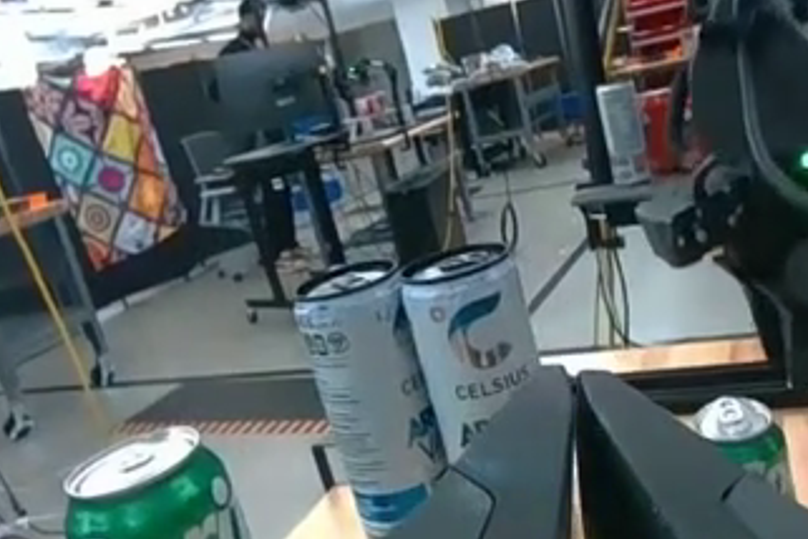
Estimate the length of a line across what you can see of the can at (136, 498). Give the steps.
Physical size ≈ 6.2 cm
Endpoints: (69, 498), (235, 498)
Size in pixels = 235 − 69 = 166 px
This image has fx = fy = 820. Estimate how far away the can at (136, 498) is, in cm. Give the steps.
Distance from the camera = focal length × physical size ÷ size in pixels = 820 × 6.2 ÷ 166 = 30.6 cm
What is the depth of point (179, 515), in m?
0.315
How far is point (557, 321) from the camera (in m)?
3.534
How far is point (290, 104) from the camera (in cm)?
435.9
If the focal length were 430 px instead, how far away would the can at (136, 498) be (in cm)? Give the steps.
Distance from the camera = focal length × physical size ÷ size in pixels = 430 × 6.2 ÷ 166 = 16.1 cm
